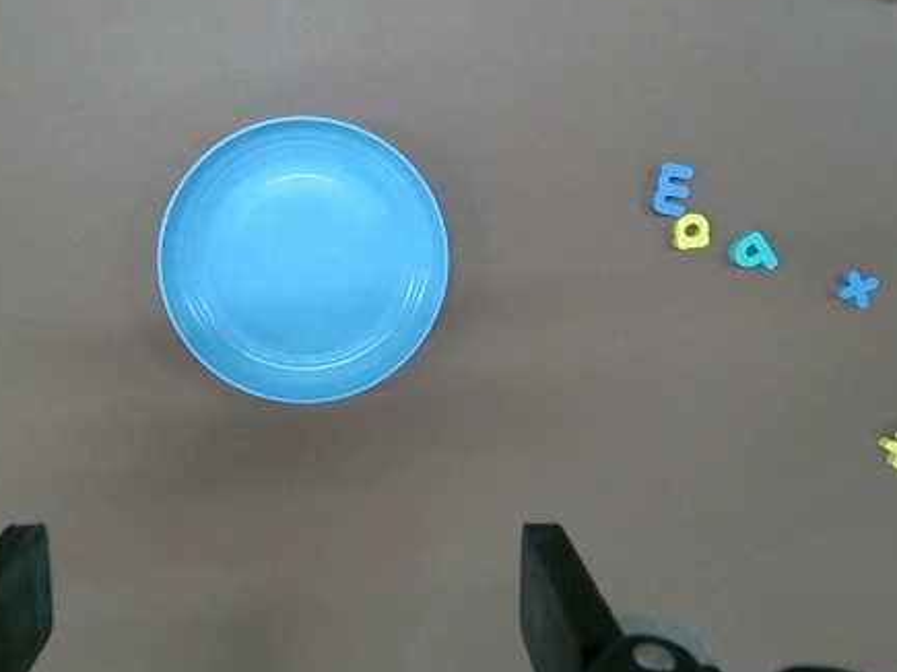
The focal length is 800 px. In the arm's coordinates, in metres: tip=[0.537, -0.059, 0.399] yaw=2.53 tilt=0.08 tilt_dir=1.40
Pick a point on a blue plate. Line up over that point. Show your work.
Blue plate: pixel (302, 242)
Where the gripper would land: (304, 238)
Gap right in the picture: about -0.001 m
Gap up in the picture: about -0.002 m
Picture right, in the arm's axes = (cos(yaw), sin(yaw)) = (cos(2.53), sin(2.53)) = (-0.819, 0.574)
Picture up, in the arm's axes = (-sin(yaw), cos(yaw)) = (-0.574, -0.819)
Move = gap right * picture right + gap up * picture up = -0.001 * (-0.819, 0.574) + (-0.002) * (-0.574, -0.819) = (0.002, 0.001) m
New position = tip + move = (0.537, -0.059) + (0.002, 0.001) = (0.539, -0.058) m
Distance to move = sqrt(0.002^2 + 0.001^2) = 0.002 m
Lined up to begin with (within 0.02 m)? 0.002 < 0.02, so yes
